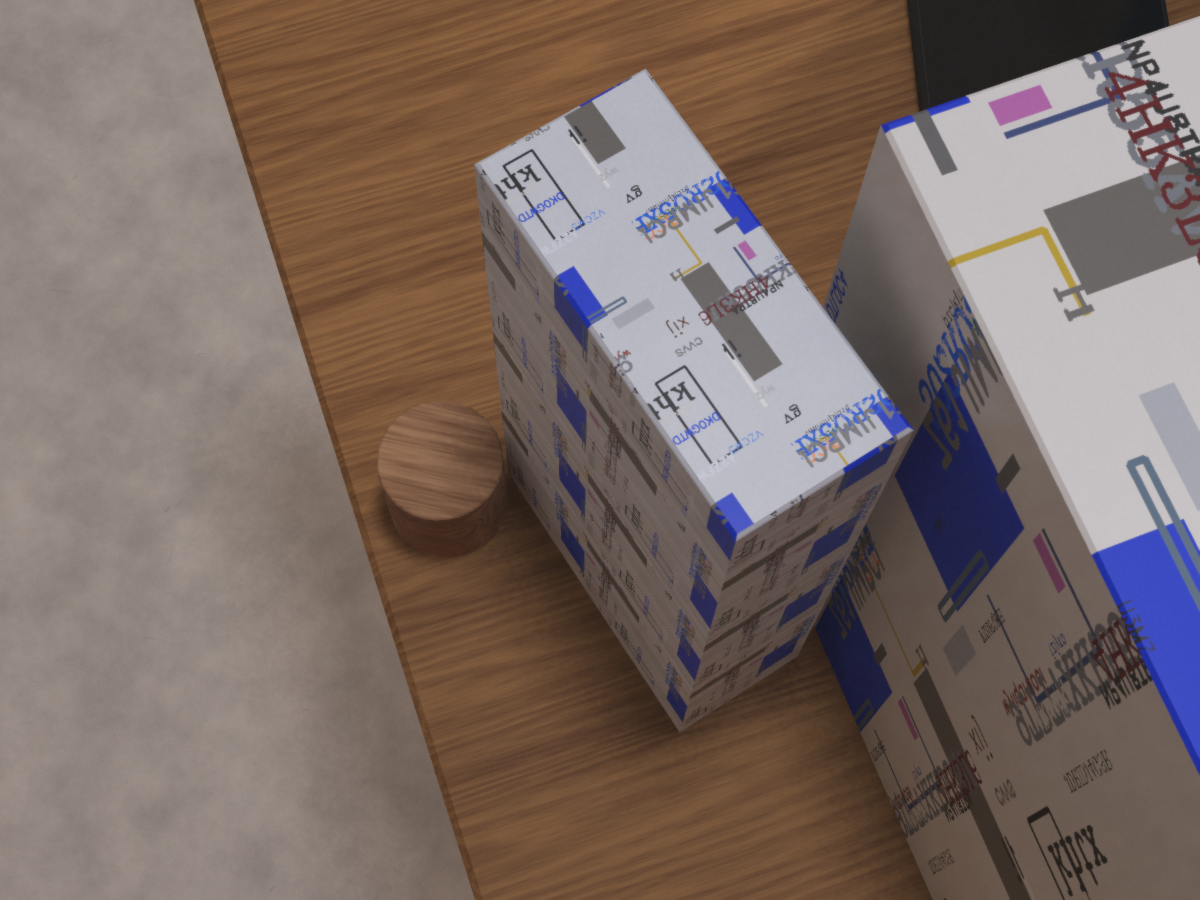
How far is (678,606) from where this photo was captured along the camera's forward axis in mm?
387

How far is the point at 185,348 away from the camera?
1422mm

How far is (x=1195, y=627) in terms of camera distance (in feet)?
0.900

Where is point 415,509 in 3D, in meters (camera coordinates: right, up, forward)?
(-0.047, -0.015, 0.461)

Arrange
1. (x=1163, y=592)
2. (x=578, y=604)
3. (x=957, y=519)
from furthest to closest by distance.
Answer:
1. (x=578, y=604)
2. (x=957, y=519)
3. (x=1163, y=592)

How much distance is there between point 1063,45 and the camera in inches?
21.25

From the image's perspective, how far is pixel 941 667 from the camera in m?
0.382

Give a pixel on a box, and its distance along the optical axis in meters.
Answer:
[674, 396], 0.318 meters

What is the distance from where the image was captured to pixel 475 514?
46.6cm

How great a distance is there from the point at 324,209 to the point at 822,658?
0.631ft

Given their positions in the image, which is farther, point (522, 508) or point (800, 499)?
point (522, 508)

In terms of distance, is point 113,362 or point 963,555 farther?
point 113,362

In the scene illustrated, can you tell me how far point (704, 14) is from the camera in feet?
1.809

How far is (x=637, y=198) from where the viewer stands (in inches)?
13.01

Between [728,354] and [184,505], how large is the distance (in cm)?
111.3

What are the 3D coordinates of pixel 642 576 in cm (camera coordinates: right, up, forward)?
(0.9, -2.8, 40.5)

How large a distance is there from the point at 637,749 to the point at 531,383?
12.4 centimetres

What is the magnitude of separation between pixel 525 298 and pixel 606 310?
37 millimetres
